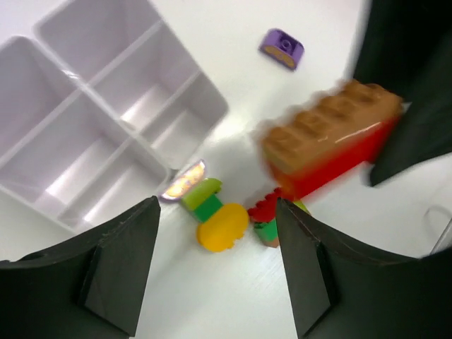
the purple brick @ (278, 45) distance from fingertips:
0.33 m
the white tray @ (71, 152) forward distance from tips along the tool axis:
0.12 m
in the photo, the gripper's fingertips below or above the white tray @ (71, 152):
Below
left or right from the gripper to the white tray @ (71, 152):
Left
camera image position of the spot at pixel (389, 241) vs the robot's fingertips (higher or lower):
Lower
